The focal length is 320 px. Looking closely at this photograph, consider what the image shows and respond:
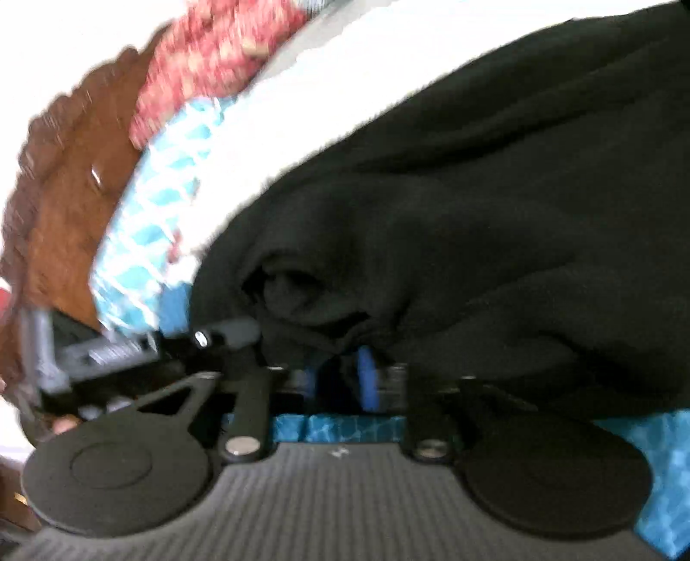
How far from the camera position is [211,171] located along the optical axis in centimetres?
57.0

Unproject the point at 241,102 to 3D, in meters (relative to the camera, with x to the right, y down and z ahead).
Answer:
(-0.225, -0.406, 0.624)

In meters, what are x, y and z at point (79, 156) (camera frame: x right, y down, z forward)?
(-0.776, -0.374, 0.664)

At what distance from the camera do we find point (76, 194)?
0.674 meters

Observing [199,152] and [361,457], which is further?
[199,152]

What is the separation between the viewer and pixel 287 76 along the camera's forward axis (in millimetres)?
461

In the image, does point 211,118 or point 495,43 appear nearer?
point 495,43

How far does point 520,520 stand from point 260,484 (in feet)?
0.145

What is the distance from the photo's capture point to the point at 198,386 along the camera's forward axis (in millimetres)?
76

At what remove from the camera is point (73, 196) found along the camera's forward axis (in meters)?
0.666

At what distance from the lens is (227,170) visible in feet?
1.602

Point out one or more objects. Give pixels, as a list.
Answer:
- pants (475, 207)

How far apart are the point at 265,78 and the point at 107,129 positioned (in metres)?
0.587

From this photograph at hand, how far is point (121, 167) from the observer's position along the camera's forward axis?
771 millimetres

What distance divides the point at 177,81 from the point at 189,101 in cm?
9.8

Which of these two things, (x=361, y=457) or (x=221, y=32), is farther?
(x=221, y=32)

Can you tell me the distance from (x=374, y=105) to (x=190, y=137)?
542 millimetres

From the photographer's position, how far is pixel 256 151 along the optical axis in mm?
416
